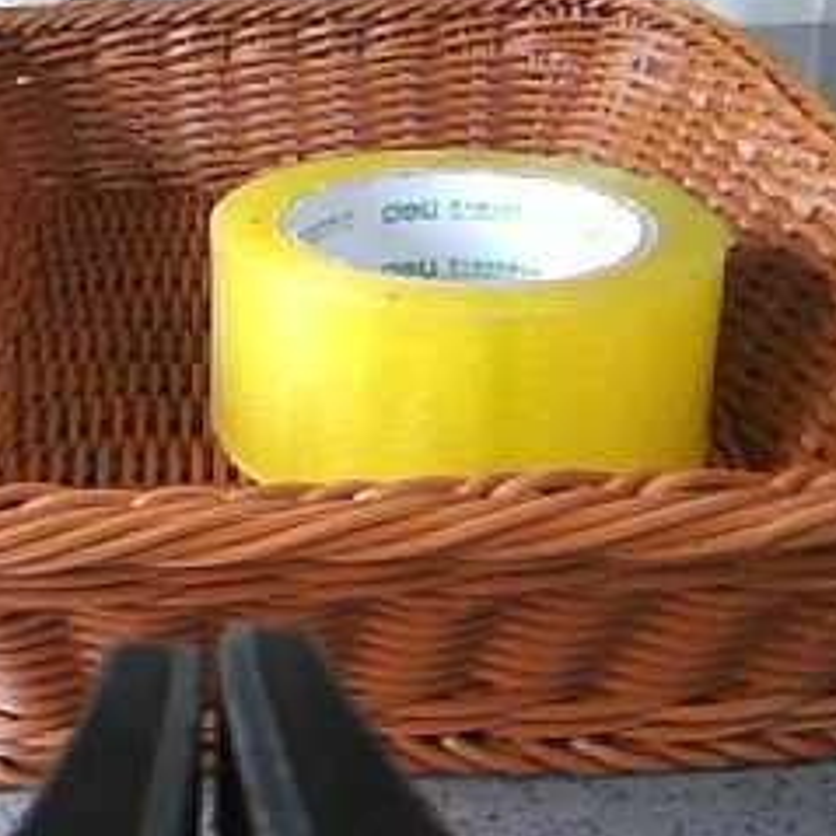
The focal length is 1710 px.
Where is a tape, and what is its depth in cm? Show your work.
Pixel: (424, 306)
Edge pixels: (215, 316), (718, 316)
Apparent span = 718 - 215 = 503 px
Physical span ≈ 10.3 cm
Depth = focal length * physical span / apparent span = 1710 * 10.3 / 503 = 35.0 cm
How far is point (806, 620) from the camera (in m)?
0.266
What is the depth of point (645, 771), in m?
0.290
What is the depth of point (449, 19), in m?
0.544
